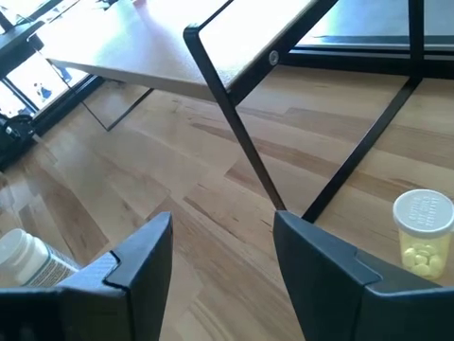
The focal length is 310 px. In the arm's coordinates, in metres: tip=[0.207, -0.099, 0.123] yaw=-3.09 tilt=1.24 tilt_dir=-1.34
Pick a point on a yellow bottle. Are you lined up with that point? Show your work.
Yellow bottle: pixel (425, 213)
Where the gripper would land if lowered vertically: below the picture
Gap right in the picture ≈ 0.079 m
Gap up in the picture ≈ 0.035 m
Picture right, in the arm's axes = (cos(yaw), sin(yaw)) = (cos(-3.09), sin(-3.09)) = (-0.999, -0.052)
Picture up, in the arm's axes = (-sin(yaw), cos(yaw)) = (0.052, -0.999)
Move = gap right × picture right + gap up × picture up = 0.079 × (-0.999, -0.052) + 0.035 × (0.052, -0.999) = (-0.077, -0.039) m
New position = tip + move = (0.207, -0.099) + (-0.077, -0.039) = (0.130, -0.138) m
Distance to move = √((-0.077)² + (-0.039)²) = 0.086 m
Lined up (within 0.02 m)? 0.086 ≥ 0.02, so no
